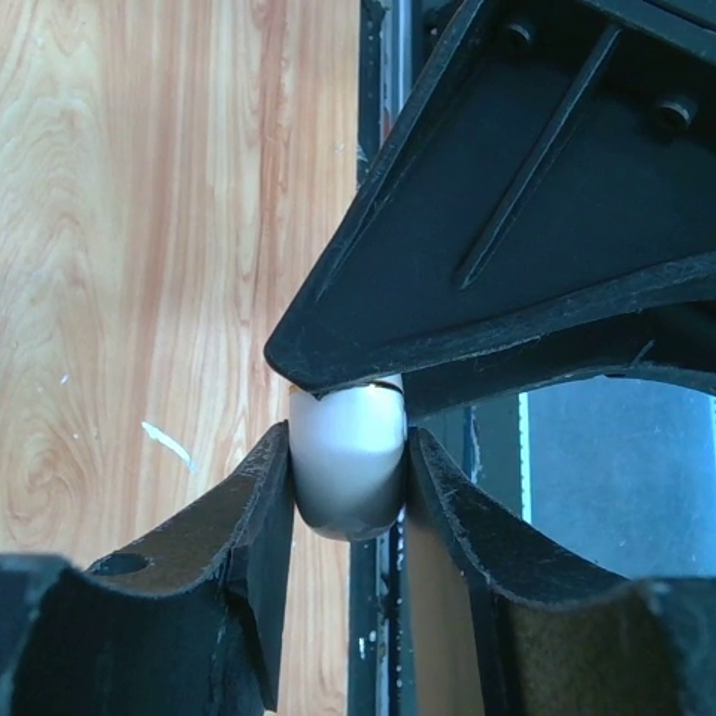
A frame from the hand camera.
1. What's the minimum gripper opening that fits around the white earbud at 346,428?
2 centimetres
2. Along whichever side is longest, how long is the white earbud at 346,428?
3 centimetres
